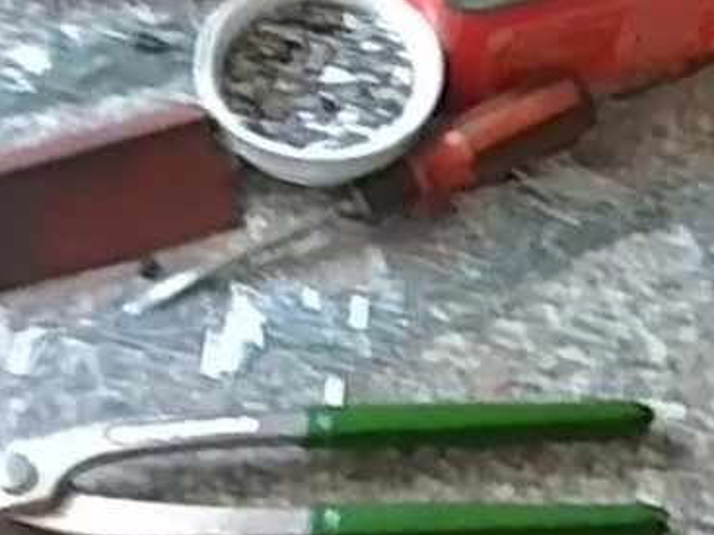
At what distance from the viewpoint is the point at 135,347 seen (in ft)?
1.47

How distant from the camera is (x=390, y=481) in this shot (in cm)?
43.1

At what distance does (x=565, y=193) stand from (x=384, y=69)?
2.74 inches

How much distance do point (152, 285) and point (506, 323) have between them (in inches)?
4.23

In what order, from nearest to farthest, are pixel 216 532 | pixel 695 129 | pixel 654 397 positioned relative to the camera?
pixel 216 532
pixel 654 397
pixel 695 129

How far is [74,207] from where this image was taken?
0.46 m

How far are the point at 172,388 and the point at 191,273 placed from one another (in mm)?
39

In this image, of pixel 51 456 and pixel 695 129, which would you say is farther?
pixel 695 129

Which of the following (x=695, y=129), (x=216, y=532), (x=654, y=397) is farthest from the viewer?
(x=695, y=129)

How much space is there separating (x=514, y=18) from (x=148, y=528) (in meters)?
0.19

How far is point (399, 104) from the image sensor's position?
1.553ft

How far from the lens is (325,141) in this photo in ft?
1.54

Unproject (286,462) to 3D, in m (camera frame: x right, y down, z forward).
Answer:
(-0.020, 0.055, 0.428)

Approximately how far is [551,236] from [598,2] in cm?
7.6

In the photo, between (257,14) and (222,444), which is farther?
(257,14)

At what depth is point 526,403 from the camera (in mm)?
438

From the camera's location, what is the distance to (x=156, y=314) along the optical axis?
17.87 inches

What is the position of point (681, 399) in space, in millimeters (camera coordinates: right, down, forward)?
(95, 39, 447)

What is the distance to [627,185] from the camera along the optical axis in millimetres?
483

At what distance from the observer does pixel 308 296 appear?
459mm

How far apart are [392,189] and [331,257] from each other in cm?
2.9

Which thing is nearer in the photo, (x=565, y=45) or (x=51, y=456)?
(x=51, y=456)

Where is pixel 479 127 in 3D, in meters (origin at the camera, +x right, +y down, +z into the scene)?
(0.038, -0.043, 0.471)
